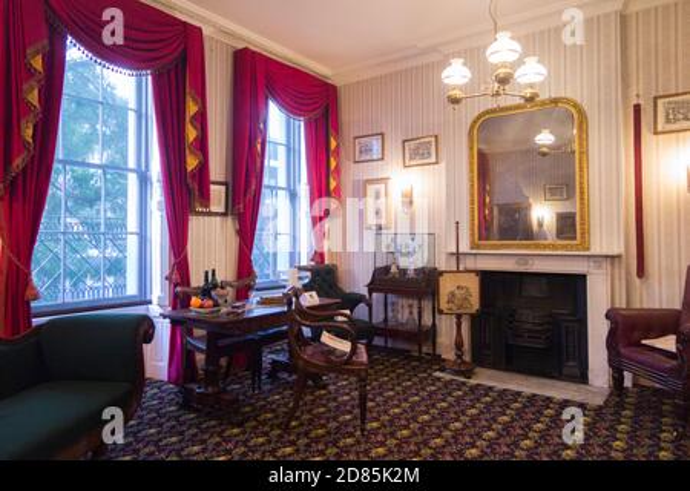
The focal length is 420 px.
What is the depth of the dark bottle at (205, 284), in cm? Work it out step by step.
Opposite edges: (205, 270), (205, 298)
True span ≈ 22.6 cm
Apparent span = 298 − 270 = 28 px
Depth = focal length × true span ÷ apparent span = 420 × 22.6 ÷ 28 = 339.0 cm
